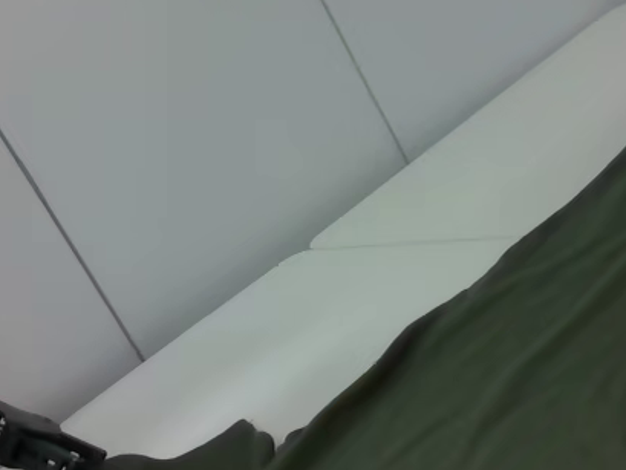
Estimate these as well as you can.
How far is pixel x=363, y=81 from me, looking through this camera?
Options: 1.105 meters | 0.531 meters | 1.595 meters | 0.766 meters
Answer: 1.105 meters
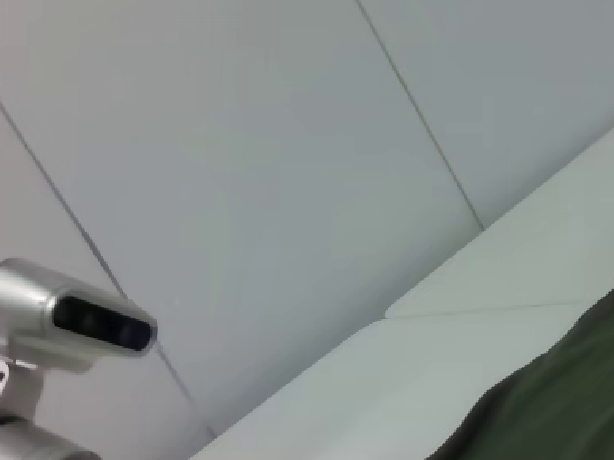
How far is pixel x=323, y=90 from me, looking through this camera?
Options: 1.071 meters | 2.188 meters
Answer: 1.071 meters
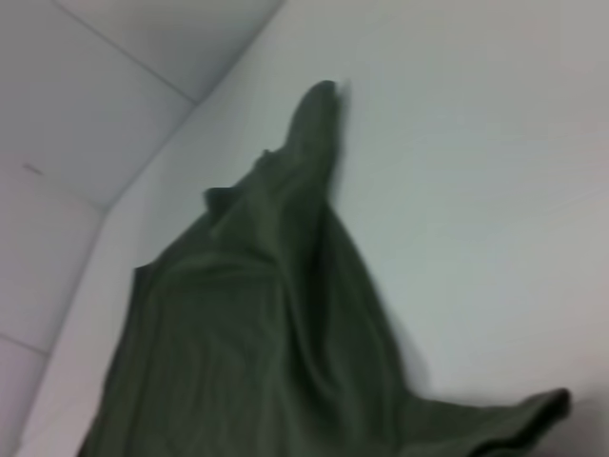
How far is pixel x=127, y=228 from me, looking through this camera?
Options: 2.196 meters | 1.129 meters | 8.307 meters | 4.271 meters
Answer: 1.129 meters
